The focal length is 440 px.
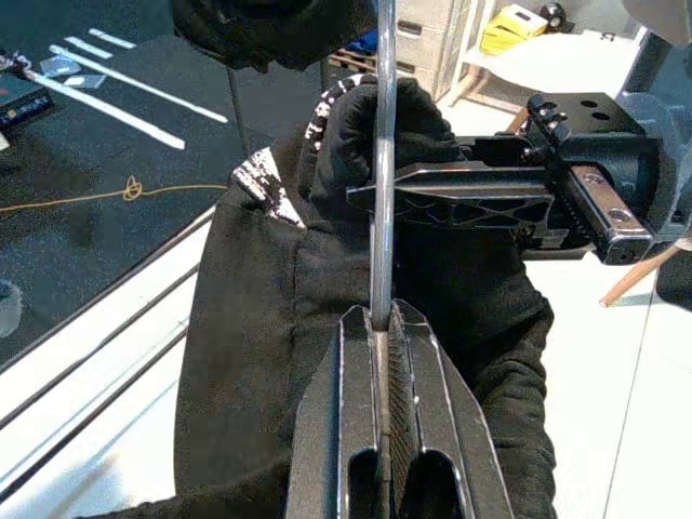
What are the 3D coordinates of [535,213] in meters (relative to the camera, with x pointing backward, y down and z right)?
(-0.151, -0.015, 0.064)

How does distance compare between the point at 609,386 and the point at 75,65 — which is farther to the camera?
the point at 75,65

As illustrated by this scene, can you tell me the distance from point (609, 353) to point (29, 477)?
123.5 cm

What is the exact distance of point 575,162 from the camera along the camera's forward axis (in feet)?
0.47

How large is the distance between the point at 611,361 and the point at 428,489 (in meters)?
1.16

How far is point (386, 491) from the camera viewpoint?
0.215 ft

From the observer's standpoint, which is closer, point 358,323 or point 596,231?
point 358,323

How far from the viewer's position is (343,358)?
3.14 inches

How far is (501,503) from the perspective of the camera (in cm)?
6.1

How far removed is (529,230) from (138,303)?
1.01 meters

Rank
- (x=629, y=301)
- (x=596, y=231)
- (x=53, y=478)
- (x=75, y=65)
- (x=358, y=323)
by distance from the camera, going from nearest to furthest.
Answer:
(x=358, y=323), (x=596, y=231), (x=53, y=478), (x=629, y=301), (x=75, y=65)

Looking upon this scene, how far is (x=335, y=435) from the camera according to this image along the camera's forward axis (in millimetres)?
66

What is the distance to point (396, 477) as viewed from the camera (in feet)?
0.23

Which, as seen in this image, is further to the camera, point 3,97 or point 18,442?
point 3,97

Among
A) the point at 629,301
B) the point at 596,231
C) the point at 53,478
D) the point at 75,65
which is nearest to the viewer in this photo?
the point at 596,231

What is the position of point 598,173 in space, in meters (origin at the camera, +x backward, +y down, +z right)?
(-0.142, -0.028, 0.081)

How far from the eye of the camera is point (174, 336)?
963 mm

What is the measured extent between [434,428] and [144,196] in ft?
4.26

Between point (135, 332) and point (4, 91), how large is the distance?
3.306 feet

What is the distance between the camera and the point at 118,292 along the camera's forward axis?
3.340 feet

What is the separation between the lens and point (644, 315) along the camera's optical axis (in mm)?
1126

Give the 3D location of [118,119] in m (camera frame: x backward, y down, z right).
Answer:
(-1.430, -0.455, -0.762)
